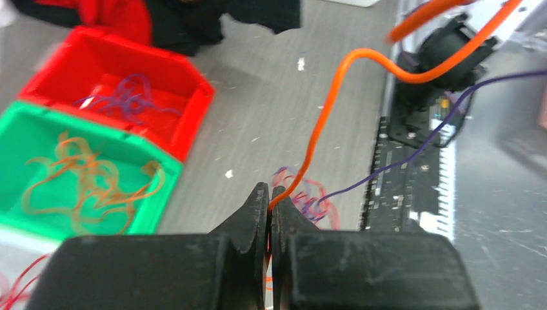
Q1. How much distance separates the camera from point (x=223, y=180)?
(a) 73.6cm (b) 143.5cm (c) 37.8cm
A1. (c) 37.8cm

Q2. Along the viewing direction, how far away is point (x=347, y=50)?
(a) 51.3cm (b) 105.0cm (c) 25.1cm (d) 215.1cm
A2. (a) 51.3cm

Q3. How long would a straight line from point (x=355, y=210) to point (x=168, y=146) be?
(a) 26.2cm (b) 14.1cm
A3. (a) 26.2cm

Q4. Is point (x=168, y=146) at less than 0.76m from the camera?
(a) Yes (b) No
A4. (a) Yes

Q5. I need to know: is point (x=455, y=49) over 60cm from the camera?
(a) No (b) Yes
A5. (a) No

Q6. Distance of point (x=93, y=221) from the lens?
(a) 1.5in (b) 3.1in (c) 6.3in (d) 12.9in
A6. (d) 12.9in

